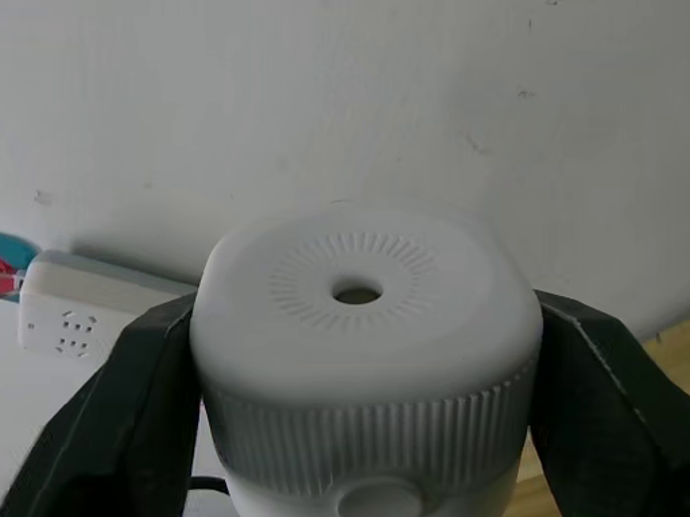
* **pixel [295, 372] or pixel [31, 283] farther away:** pixel [31, 283]
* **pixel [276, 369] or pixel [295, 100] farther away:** pixel [295, 100]
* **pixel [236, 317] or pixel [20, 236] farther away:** pixel [20, 236]
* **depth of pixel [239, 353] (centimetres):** 7.4
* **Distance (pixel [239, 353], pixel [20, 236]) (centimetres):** 28.0
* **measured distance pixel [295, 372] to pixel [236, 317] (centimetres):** 1.5
